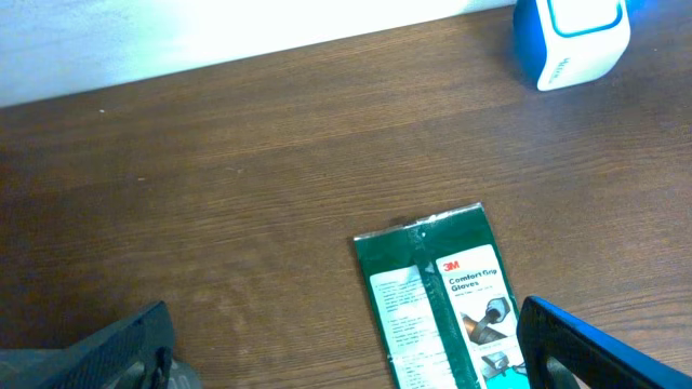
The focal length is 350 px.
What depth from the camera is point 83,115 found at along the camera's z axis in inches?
18.89

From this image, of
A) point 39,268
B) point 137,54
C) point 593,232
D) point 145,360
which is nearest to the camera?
point 145,360

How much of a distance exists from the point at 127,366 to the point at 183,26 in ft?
1.481

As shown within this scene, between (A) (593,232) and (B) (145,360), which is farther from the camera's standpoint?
(A) (593,232)

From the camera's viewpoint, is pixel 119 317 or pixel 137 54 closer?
pixel 119 317

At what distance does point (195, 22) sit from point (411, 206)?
1.120ft

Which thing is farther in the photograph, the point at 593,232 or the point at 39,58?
the point at 39,58

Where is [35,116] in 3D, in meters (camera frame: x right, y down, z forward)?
(-0.438, -0.111, 0.488)

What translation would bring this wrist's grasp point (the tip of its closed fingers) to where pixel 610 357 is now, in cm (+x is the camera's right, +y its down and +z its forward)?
(5.1, -0.3, -3.0)

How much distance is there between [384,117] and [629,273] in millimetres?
308

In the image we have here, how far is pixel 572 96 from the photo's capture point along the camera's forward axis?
41.9 centimetres

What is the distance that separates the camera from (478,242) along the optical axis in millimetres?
364

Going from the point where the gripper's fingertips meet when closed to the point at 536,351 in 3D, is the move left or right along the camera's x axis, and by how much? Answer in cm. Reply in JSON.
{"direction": "right", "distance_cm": 4.8}

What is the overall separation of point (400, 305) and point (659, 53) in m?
0.442

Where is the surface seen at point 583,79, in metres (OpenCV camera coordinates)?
(0.282, -0.138, 0.414)

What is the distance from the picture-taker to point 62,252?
0.416 metres

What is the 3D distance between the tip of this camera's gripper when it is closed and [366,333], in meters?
0.281

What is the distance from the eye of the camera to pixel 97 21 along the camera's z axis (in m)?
0.403

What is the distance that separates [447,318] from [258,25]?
406 millimetres

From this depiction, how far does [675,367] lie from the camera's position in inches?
12.60

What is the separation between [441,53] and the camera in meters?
0.456

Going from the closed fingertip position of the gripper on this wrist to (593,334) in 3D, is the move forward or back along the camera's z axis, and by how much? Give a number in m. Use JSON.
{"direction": "back", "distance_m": 0.022}

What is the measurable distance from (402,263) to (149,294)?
0.282 m

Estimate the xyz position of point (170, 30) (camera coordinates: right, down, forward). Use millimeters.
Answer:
(-217, -203, 429)

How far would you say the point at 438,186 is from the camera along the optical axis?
1.306ft

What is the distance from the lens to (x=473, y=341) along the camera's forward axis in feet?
1.068

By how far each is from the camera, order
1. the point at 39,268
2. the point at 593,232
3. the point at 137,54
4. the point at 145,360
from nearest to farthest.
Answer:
the point at 145,360, the point at 593,232, the point at 39,268, the point at 137,54
